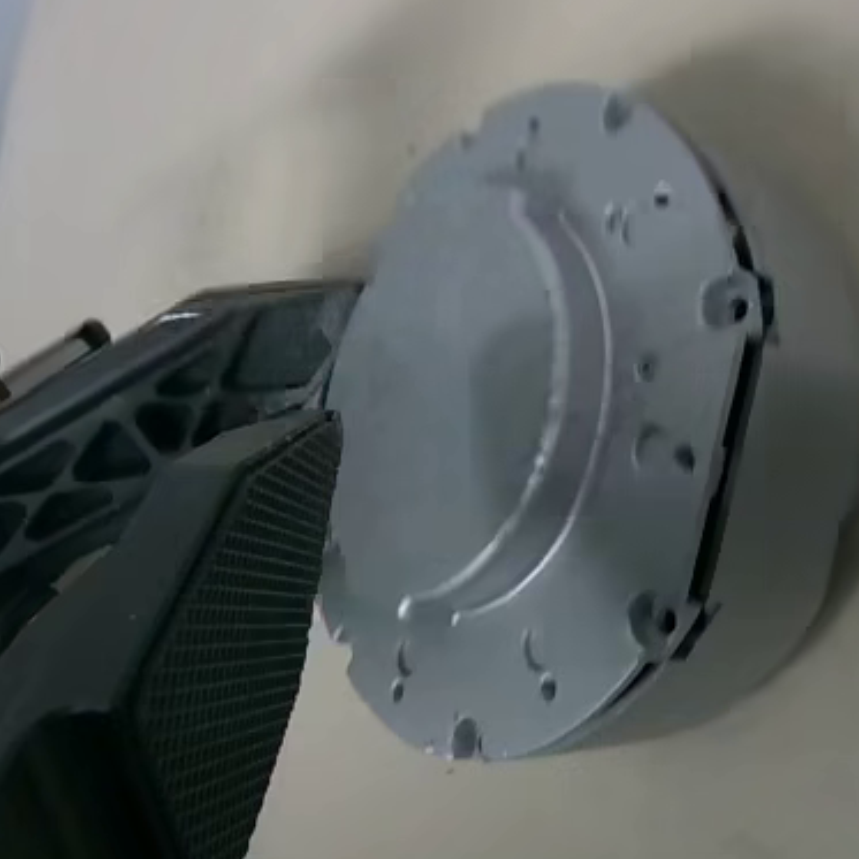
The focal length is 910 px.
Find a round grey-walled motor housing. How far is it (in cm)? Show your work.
Pixel: (597, 392)
Opposite edges: (583, 742), (612, 93)
Span in the image = sqrt((612 - 583)^2 + (742 - 93)^2) = 650 px
True span ≈ 7.8 cm
Depth = focal length * true span / span in the image = 910 * 7.8 / 650 = 10.9 cm
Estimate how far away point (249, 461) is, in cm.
7.9
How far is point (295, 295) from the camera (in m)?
0.172
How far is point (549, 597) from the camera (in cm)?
10.8
